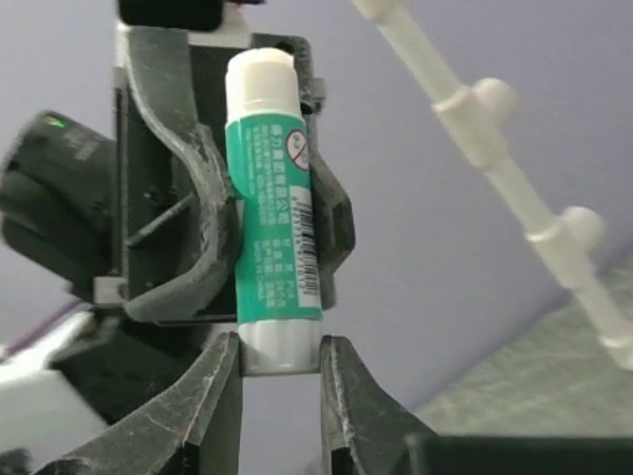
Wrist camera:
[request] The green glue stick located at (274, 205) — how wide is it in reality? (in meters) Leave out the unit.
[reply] 0.016
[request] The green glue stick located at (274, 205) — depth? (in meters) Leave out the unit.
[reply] 0.142
